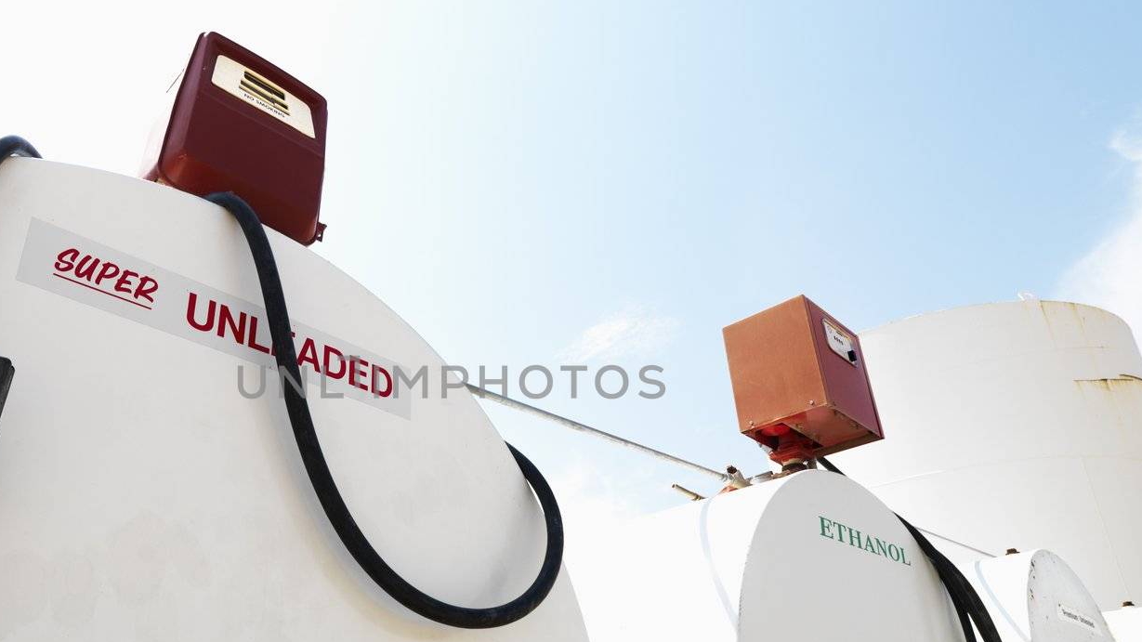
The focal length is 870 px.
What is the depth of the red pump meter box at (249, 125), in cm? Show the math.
Opposite edges: (155, 157), (324, 229)
Physical span ≈ 29.7 cm
Span in pixels = √((324 − 155)² + (229 − 157)²) = 184 px
Depth = focal length × physical span / span in pixels = 870 × 29.7 / 184 = 140.4 cm
